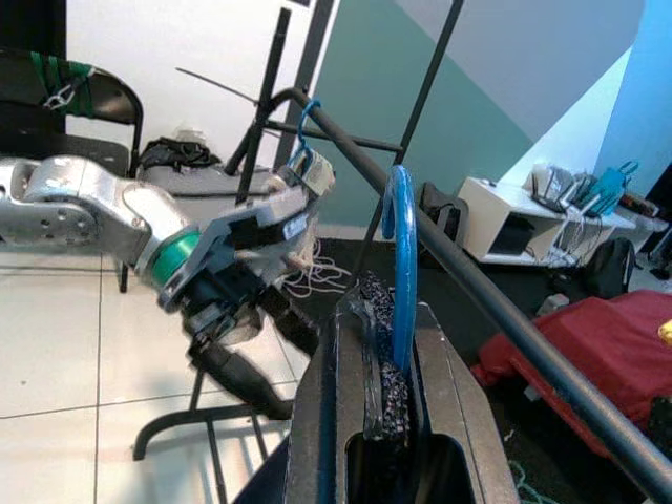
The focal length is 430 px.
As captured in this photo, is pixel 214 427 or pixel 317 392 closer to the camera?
pixel 317 392

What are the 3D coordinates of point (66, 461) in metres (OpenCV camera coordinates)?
(-0.558, 0.439, 0.892)

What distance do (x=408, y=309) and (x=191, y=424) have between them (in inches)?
42.61

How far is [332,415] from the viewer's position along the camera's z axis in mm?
71

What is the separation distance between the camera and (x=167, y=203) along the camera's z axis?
339 millimetres

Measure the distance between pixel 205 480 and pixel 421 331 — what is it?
102.2 cm

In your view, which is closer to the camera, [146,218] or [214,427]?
[146,218]

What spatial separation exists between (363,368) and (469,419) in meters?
0.019

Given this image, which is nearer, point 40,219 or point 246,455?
point 40,219

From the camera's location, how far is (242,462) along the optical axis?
97.6 centimetres

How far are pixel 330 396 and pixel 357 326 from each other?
0.65 inches

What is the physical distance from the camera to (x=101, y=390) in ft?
3.353

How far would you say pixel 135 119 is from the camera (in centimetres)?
113.3

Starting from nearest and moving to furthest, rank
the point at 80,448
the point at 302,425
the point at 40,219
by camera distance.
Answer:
1. the point at 302,425
2. the point at 40,219
3. the point at 80,448

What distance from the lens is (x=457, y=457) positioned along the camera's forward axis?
0.209 feet

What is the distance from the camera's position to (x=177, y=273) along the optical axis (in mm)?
304

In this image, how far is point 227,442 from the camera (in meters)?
1.003

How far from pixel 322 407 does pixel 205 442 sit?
1.056m

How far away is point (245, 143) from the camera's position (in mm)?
575

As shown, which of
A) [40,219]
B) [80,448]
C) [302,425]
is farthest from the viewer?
[80,448]

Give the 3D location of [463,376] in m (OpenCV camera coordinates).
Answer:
(0.021, 0.021, 0.072)

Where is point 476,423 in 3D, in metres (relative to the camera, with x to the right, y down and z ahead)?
(0.022, 0.027, 0.066)
